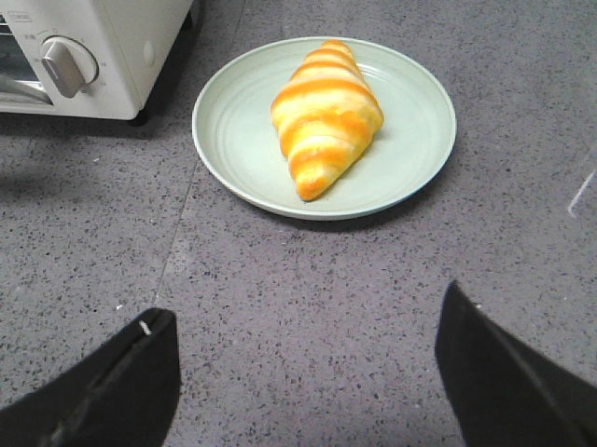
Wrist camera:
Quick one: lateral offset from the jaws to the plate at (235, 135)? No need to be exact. Left by 5 cm.
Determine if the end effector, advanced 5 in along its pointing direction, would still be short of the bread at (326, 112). Yep.
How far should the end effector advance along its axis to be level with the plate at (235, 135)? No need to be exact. 27 cm.
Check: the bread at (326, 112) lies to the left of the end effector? Nope.
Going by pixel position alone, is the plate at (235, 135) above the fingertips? Yep.
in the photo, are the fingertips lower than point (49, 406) Nope.
